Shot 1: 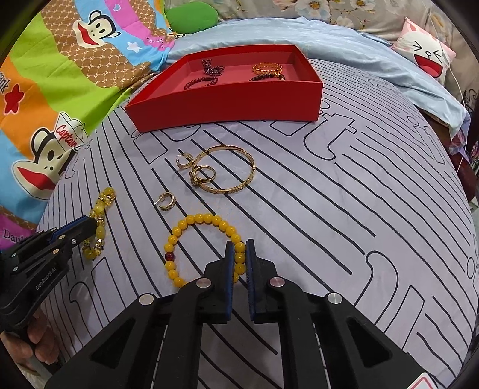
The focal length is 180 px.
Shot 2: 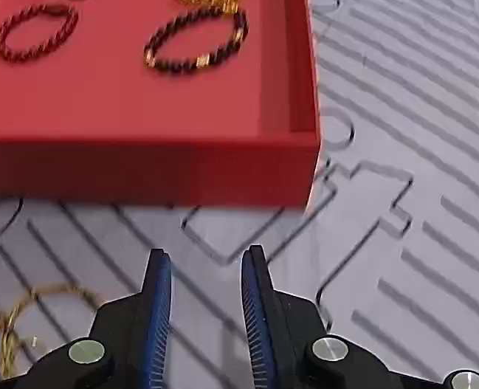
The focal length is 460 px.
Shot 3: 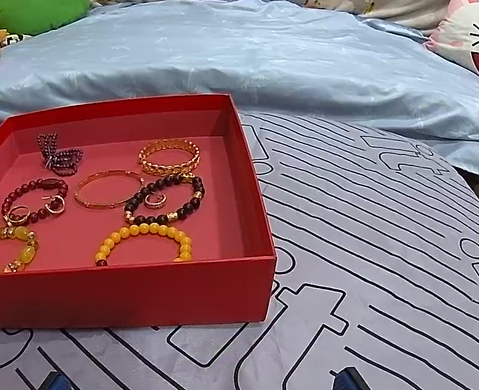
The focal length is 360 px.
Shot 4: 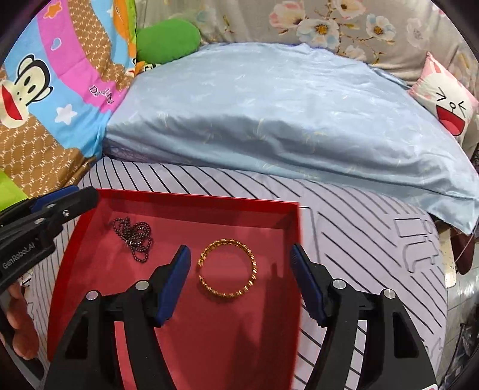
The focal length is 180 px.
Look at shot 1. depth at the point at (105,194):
16.8 cm
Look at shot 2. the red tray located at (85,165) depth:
18.1 cm
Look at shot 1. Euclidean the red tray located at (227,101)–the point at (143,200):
13.4 cm
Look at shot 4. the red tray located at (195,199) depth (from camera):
17.0 cm
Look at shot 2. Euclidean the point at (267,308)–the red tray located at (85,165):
11.3 cm
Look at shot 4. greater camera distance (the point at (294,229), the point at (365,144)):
the point at (365,144)
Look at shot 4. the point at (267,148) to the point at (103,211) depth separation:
10.1 cm
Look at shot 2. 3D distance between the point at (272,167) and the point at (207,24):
14.9 cm
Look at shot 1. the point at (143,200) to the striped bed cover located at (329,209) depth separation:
3.2 cm
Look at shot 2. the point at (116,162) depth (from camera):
17.8 cm
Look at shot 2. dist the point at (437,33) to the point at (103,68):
22.4 cm
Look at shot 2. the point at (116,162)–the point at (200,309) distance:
7.0 cm
